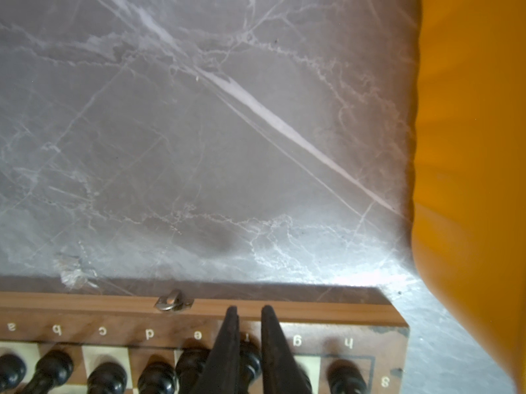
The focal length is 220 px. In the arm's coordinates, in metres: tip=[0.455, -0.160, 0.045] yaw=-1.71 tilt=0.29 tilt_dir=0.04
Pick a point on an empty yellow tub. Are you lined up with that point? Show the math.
Empty yellow tub: at (472, 171)
Spot straight below the gripper: (251, 281)
Gap right in the image ~ 0.069 m
Gap up in the image ~ 0.060 m
Image right, in the arm's axes = (cos(yaw), sin(yaw)) = (cos(-1.71), sin(-1.71)) = (-0.139, -0.990)
Image up, in the arm's axes = (-sin(yaw), cos(yaw)) = (0.990, -0.139)
Move = gap right * image right + gap up * image up = 0.069 * (-0.139, -0.990) + 0.060 * (0.990, -0.139) = (0.050, -0.077) m
New position = tip + move = (0.455, -0.160) + (0.050, -0.077) = (0.505, -0.237) m
Distance to move = sqrt(0.050**2 + (-0.077)**2) = 0.092 m
Lined up (within 0.02 m)? 0.092 >= 0.02, so no
